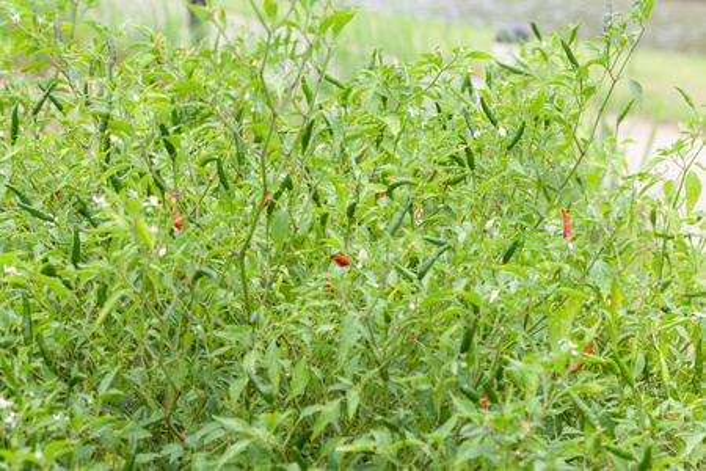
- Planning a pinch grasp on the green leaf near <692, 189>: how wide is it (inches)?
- That'd be about 0.7 in.
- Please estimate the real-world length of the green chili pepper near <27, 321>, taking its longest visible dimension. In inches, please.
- It comes to about 2.0 in.
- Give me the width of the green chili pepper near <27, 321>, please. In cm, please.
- roughly 0.7 cm
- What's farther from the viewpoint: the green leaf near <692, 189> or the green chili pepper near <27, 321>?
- It's the green leaf.
